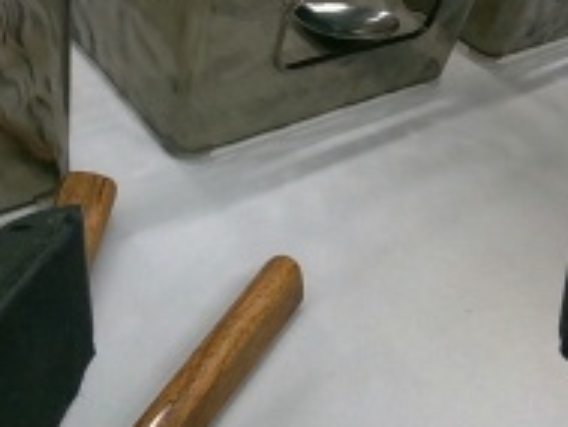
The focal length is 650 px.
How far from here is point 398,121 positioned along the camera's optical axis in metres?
0.280

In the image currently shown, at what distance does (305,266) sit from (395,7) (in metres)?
0.122

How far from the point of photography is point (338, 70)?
0.252 meters

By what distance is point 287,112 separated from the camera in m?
0.249

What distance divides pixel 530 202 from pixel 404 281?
7.8 cm

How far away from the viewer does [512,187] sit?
0.264 m

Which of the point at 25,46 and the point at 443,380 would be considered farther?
the point at 443,380

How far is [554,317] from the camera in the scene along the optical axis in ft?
0.715

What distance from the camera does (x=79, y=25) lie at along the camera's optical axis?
260mm

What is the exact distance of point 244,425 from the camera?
16.8 centimetres

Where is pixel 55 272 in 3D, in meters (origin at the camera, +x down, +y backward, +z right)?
(0.007, -0.083, -0.029)

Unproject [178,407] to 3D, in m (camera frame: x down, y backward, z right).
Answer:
(0.045, -0.153, -0.025)

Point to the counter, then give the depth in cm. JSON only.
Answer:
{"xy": [452, 287], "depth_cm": 21.8}

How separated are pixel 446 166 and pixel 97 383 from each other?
0.531 feet

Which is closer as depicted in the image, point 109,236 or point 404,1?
point 109,236

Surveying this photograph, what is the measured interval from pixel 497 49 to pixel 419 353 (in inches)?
7.66

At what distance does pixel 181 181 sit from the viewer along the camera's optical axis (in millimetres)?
226

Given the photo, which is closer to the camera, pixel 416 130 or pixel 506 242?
pixel 506 242

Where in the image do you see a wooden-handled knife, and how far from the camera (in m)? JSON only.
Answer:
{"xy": [181, 413], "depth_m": 0.152}
